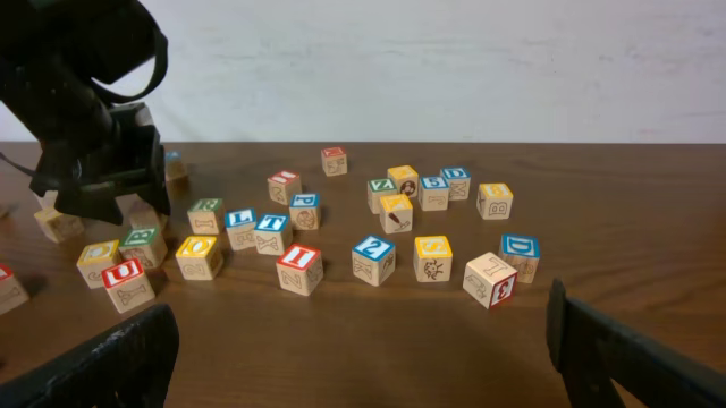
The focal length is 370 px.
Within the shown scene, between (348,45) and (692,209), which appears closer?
(692,209)

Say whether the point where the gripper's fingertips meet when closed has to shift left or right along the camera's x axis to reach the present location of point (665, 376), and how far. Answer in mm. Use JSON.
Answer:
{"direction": "right", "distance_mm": 52}

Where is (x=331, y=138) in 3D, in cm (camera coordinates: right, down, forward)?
(-4.7, -10.8, 62.5)

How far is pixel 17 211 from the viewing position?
0.472m

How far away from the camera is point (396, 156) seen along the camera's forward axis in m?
0.565

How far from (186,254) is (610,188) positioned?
1.633 ft

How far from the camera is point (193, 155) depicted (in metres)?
0.597

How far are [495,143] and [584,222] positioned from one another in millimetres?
228

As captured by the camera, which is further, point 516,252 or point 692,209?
point 692,209

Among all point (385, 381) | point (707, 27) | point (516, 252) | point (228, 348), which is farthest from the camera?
point (707, 27)

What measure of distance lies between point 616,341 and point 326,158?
0.453m

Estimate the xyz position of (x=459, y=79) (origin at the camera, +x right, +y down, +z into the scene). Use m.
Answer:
(0.152, -0.186, 0.555)

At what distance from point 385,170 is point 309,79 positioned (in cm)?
19.2

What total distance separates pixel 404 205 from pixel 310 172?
0.190 m

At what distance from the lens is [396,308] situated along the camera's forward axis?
1.020ft

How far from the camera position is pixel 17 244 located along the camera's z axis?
41.2 centimetres

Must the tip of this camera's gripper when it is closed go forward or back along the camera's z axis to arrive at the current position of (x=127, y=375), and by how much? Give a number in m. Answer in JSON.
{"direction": "back", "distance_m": 0.021}

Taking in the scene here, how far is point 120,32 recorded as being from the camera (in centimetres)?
28.6

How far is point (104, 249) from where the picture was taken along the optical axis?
13.51 inches

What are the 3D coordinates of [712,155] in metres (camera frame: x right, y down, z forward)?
(0.511, -0.068, 0.528)

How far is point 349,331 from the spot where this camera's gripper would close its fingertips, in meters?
0.209

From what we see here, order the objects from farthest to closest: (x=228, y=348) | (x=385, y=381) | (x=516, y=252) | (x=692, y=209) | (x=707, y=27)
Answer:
(x=707, y=27)
(x=692, y=209)
(x=516, y=252)
(x=228, y=348)
(x=385, y=381)

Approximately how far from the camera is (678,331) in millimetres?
281

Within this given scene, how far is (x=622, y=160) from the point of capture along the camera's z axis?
20.80 inches

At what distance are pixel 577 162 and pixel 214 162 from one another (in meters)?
0.542

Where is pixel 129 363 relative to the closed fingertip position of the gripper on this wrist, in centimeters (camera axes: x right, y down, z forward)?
(-4.6, -0.2, -2.1)

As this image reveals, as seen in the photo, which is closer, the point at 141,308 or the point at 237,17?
the point at 141,308
